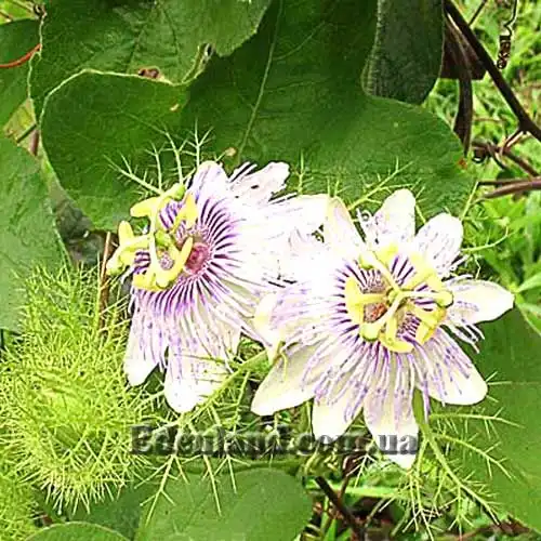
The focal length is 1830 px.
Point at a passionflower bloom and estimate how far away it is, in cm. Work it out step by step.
Pixel: (378, 324)
Edges: (265, 414), (460, 222)
Apparent span = √((460 - 265)² + (414 - 222)²) = 274 px
Real span ≈ 4.6 cm
Distance = focal length · real span / apparent span = 1830 · 4.6 / 274 = 30.7 cm
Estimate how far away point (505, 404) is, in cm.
34.1
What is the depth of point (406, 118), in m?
0.34
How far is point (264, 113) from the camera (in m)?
0.35
